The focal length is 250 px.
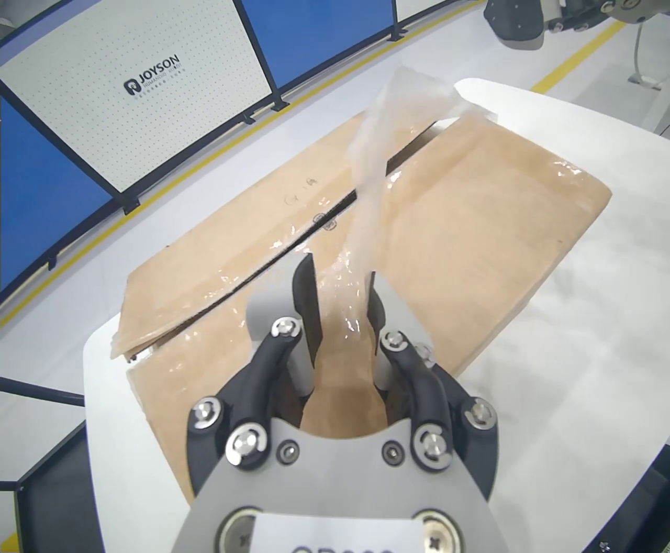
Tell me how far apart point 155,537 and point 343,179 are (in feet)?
1.404

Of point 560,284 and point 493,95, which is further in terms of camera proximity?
point 493,95

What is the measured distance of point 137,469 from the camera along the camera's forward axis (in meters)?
0.293

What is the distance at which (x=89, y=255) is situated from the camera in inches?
66.08

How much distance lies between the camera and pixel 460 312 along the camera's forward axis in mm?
136

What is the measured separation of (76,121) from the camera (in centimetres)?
142.8

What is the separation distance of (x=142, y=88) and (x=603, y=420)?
2499 mm

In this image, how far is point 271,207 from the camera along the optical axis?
21.1 cm

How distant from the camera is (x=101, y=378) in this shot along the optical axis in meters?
0.375

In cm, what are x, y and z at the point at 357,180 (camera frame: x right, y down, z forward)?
(1.3, -7.3, 18.8)

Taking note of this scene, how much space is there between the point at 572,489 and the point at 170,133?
8.336 feet

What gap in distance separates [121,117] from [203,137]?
541mm

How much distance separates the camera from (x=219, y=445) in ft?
0.207

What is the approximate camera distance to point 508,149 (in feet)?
0.585

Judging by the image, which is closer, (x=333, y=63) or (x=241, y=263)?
(x=241, y=263)

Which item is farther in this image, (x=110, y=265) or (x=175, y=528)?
(x=110, y=265)

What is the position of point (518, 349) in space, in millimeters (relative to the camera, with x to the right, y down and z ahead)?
(192, 78, 263)

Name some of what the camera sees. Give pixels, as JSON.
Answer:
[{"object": "clear tape strip", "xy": [377, 173]}]
